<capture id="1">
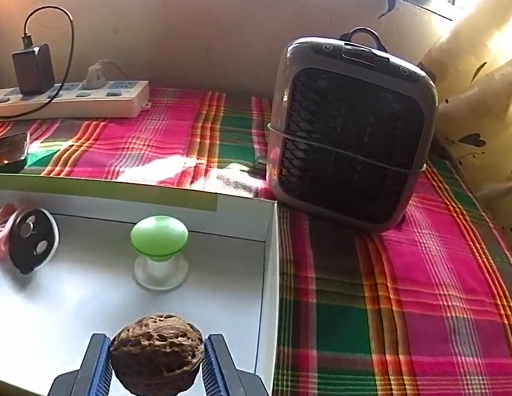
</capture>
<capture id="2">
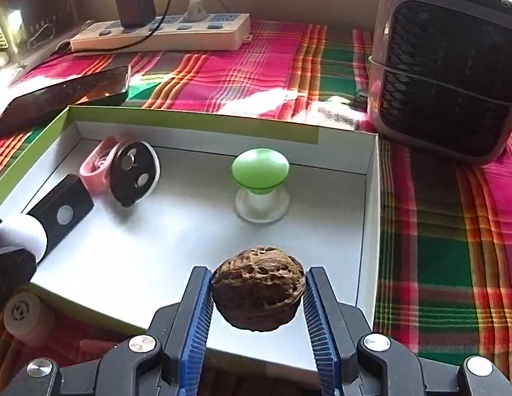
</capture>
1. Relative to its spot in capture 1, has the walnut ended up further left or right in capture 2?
Right.
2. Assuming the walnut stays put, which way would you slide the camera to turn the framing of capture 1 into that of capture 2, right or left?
Left.
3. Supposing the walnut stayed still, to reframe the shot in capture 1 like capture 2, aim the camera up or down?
Down.
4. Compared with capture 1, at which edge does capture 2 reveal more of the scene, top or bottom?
Bottom.
